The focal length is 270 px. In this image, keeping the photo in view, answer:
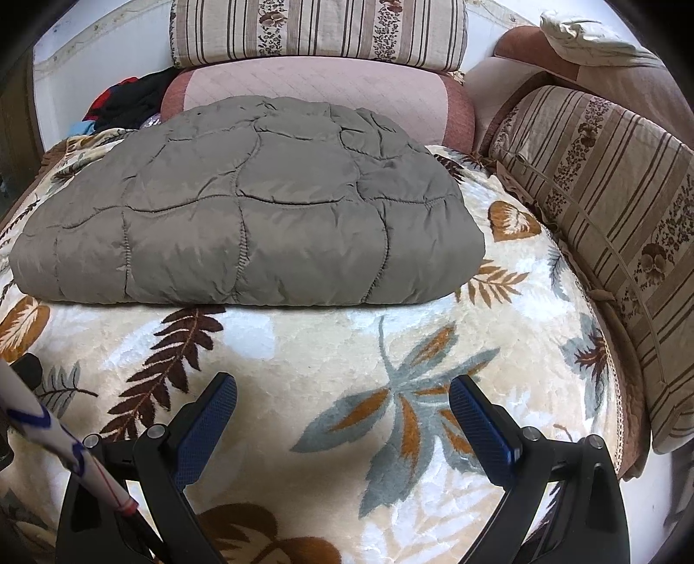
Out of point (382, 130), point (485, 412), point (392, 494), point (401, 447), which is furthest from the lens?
point (382, 130)

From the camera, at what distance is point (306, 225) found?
16.9 cm

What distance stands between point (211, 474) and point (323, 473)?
0.239 ft

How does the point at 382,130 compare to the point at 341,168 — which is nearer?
the point at 341,168

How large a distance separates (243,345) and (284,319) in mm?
41

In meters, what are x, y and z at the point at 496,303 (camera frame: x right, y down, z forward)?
(0.161, 0.005, 0.247)

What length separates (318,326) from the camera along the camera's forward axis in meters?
0.215

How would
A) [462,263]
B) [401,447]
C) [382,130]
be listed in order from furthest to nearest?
[382,130] → [462,263] → [401,447]

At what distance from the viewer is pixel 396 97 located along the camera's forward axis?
1.535ft

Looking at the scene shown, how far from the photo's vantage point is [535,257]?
1.033 feet

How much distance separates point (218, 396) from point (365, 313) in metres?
0.156

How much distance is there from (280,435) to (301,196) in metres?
0.162

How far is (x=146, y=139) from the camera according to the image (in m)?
0.197

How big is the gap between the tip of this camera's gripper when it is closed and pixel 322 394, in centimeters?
5.9

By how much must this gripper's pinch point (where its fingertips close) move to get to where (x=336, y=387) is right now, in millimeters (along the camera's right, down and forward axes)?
(-6, 26, 54)

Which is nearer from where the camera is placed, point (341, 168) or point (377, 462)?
point (377, 462)

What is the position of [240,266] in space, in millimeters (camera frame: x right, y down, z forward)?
(-68, -22, 169)

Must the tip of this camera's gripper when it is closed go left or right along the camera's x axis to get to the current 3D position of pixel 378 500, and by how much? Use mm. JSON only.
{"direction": "right", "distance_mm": 21}

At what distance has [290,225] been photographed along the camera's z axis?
16.7cm

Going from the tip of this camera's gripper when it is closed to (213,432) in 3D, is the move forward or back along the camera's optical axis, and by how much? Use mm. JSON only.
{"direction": "back", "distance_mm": 46}

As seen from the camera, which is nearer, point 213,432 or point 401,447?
point 213,432

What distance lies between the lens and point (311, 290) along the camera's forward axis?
18.8 centimetres

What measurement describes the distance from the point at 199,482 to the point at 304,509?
0.226 feet

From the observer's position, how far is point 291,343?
0.662 feet

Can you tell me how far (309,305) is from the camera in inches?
8.08

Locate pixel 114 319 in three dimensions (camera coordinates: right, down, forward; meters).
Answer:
(-0.216, 0.019, 0.182)

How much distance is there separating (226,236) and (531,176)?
0.586m
